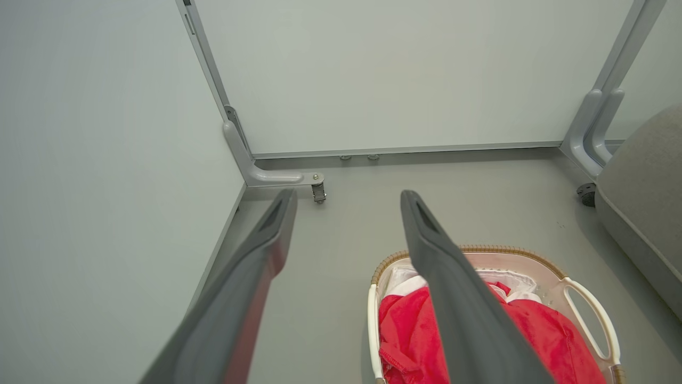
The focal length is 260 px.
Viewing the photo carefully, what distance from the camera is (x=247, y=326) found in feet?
0.205

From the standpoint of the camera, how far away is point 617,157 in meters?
0.512

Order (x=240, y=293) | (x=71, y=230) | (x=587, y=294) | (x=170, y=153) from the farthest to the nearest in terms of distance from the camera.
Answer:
(x=170, y=153)
(x=587, y=294)
(x=71, y=230)
(x=240, y=293)

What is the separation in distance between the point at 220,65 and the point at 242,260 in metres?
0.674

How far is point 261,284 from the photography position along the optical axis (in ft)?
0.236

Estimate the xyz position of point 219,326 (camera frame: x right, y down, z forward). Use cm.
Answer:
(-2.7, 3.2, 5.7)

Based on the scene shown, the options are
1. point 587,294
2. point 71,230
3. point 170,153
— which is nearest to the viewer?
point 71,230

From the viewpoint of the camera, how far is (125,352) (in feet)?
1.024

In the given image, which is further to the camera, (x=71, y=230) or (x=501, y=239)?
(x=501, y=239)

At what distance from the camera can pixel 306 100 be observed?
67.2cm

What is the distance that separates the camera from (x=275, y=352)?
18.12 inches

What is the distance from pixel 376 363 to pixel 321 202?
1.490ft

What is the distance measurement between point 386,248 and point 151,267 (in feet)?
1.467

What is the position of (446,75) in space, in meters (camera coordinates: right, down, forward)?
(0.253, -0.261, 0.628)

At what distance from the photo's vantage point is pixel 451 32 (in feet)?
1.858

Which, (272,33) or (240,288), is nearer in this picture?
(240,288)

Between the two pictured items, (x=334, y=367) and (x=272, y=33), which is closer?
(x=334, y=367)

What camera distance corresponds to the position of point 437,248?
81mm

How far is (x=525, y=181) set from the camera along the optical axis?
0.739 meters

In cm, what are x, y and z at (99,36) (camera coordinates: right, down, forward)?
(-28.6, -17.3, 29.0)

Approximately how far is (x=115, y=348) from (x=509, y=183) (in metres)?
0.894

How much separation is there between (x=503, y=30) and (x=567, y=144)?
15.84 inches

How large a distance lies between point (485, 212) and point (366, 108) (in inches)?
16.08
